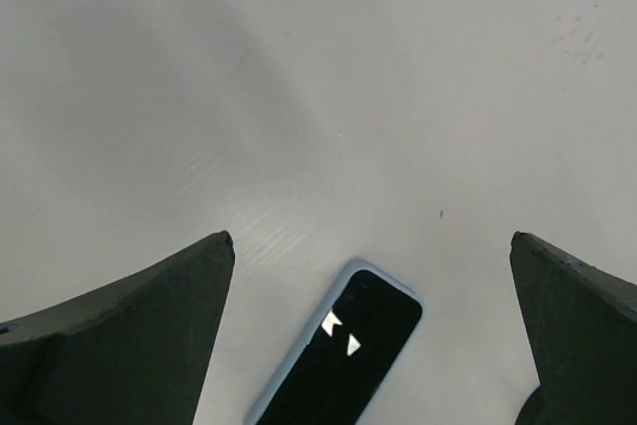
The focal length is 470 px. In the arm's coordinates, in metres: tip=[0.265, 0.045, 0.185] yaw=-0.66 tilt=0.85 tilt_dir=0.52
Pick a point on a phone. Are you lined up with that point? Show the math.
Phone: pixel (308, 408)
Going straight down, the gripper lands at: (268, 185)
Error right in the picture ≈ 0.024 m
Error up in the picture ≈ -0.163 m
Picture right, in the arm's axes = (cos(yaw), sin(yaw)) = (cos(-0.66), sin(-0.66)) = (0.790, -0.613)
Picture up, in the arm's axes = (-sin(yaw), cos(yaw)) = (0.613, 0.790)
Move = error right × picture right + error up × picture up = 0.024 × (0.790, -0.613) + (-0.163) × (0.613, 0.790) = (-0.081, -0.143) m
New position = tip + move = (0.265, 0.045) + (-0.081, -0.143) = (0.184, -0.098) m
Length of the move = √((-0.081)² + (-0.143)²) = 0.164 m
Lined up (within 0.02 m)? 0.164 ≥ 0.02, so no
